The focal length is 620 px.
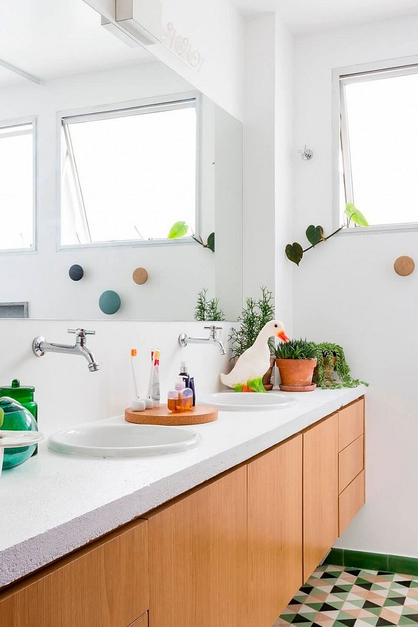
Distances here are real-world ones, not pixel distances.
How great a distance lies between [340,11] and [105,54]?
1.62 metres

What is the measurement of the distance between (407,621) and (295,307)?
159cm

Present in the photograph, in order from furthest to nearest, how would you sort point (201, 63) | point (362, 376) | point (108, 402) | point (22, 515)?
1. point (362, 376)
2. point (201, 63)
3. point (108, 402)
4. point (22, 515)

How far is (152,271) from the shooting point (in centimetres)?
230

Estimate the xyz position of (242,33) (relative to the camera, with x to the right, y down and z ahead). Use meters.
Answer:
(0.17, -1.42, 3.14)

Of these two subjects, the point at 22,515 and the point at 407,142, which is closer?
the point at 22,515

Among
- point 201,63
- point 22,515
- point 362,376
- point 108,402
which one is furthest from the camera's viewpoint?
point 362,376

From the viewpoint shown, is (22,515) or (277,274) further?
(277,274)

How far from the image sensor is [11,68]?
5.38 ft

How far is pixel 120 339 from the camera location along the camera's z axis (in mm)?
2105

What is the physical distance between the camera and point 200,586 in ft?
4.38

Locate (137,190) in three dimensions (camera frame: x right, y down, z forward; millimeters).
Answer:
(-257, -445, 2246)

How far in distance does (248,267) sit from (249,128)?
27.7 inches

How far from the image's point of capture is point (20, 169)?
169 cm

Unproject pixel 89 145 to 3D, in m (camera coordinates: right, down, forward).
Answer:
(-0.37, -0.52, 1.95)

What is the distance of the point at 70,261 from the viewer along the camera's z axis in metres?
1.87

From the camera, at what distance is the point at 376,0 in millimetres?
2971

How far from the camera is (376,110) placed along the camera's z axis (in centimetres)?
327

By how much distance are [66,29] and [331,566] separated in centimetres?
272

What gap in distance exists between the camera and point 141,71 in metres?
2.19

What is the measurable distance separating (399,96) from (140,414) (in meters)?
2.30

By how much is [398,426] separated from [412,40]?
1955 millimetres

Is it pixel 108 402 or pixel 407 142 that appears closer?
pixel 108 402
